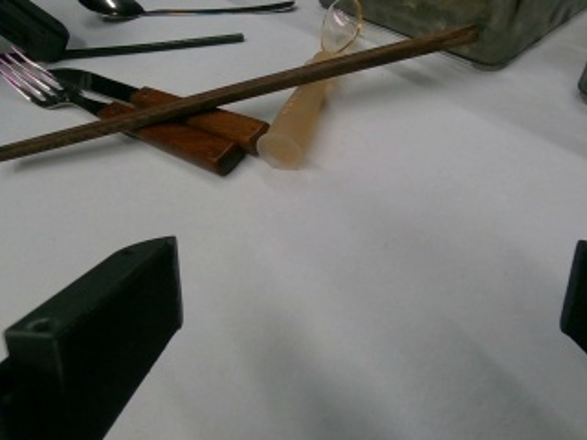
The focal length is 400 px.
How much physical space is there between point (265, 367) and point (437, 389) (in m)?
0.052

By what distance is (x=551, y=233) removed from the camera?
0.131 m

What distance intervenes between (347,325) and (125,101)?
0.186 meters

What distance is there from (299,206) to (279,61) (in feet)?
0.391

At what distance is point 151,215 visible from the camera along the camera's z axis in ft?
0.595

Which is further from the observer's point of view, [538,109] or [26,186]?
[26,186]

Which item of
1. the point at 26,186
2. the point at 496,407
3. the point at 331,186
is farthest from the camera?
the point at 26,186

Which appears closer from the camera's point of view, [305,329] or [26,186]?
[305,329]

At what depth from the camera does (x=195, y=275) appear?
15.5 cm

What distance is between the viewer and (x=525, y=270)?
12.5 cm

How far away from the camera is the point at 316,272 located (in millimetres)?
143

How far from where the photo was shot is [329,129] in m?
0.192

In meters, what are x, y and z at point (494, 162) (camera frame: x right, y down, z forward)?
(0.082, -0.024, 0.156)

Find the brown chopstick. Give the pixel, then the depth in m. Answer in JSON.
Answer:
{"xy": [235, 88], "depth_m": 0.196}

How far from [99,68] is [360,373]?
273 mm

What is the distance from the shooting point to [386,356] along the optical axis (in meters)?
0.119

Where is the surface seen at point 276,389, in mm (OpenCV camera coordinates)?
(-5, 51, 121)

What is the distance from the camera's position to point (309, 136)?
181 millimetres
